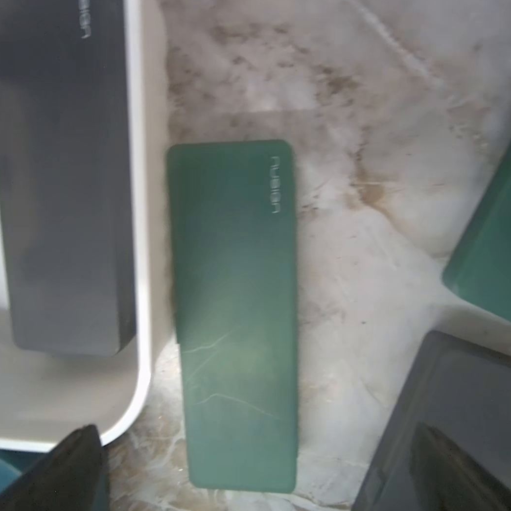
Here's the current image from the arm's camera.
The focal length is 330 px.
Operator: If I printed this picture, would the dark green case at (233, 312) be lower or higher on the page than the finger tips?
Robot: Higher
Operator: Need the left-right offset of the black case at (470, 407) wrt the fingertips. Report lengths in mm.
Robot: 119 right
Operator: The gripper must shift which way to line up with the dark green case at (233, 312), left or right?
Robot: left
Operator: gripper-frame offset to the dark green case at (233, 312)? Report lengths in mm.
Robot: 15 left, 21 down, 91 forward
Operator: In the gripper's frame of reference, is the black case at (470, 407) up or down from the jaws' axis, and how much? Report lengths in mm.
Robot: 65 down
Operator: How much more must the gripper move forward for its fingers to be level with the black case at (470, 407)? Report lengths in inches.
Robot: 2.7
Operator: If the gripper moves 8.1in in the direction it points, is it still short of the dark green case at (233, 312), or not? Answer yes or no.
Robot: No
